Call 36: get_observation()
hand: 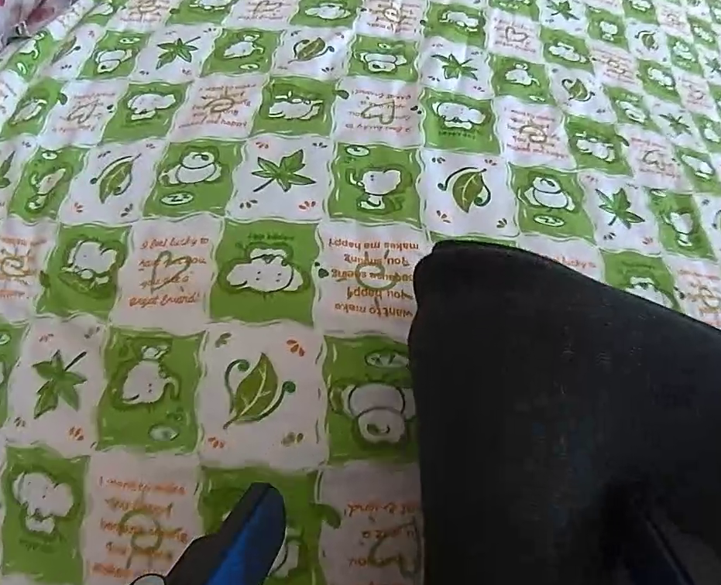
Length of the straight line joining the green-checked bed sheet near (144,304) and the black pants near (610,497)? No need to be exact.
16 cm
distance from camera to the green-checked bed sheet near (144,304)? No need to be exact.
16 cm
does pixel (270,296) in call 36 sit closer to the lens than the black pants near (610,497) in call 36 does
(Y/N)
N
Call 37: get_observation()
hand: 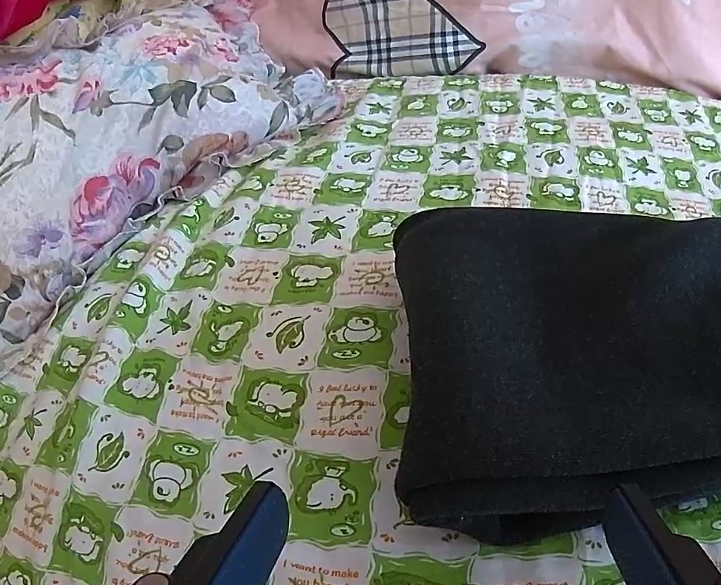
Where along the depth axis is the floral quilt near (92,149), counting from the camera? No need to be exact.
33 cm
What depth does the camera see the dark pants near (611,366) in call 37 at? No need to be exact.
15 cm
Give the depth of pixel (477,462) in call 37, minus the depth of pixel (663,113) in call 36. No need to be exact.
-13 cm
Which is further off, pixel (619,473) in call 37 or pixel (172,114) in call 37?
Pixel (172,114) in call 37
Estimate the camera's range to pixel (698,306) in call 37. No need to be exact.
16 cm
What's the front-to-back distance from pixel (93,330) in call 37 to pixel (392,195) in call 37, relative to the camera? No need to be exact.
7 cm
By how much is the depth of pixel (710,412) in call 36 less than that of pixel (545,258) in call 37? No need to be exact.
9 cm
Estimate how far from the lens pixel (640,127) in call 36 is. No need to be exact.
24 cm
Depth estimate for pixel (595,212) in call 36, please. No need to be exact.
20 cm
